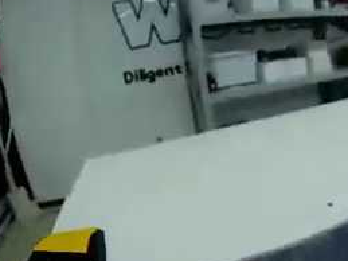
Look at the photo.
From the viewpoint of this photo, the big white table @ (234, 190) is 21 inches away.
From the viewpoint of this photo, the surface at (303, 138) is 28 inches away.
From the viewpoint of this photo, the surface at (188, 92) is 117 inches away.
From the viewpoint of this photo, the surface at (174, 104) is 118 inches away.
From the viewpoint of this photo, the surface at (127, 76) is 113 inches away.
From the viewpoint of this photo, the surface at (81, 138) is 115 inches away.
